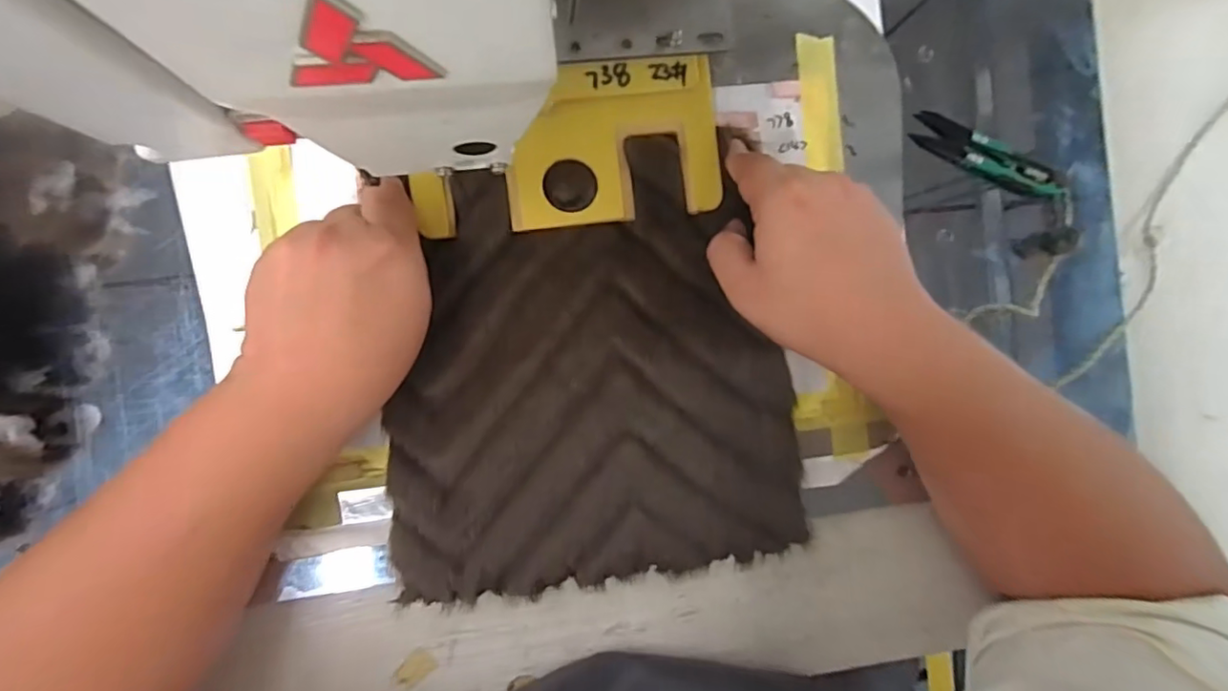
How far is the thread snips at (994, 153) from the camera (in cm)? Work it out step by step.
Edge pixels: (914, 117), (1065, 188)
True size ≈ 11.0 cm
Size in pixels = sqrt((1065 - 914)^2 + (188 - 117)^2) = 167 px
Focal length ≈ 560 px
Depth = focal length * true size / size in pixels = 560 * 11.0 / 167 = 36.9 cm
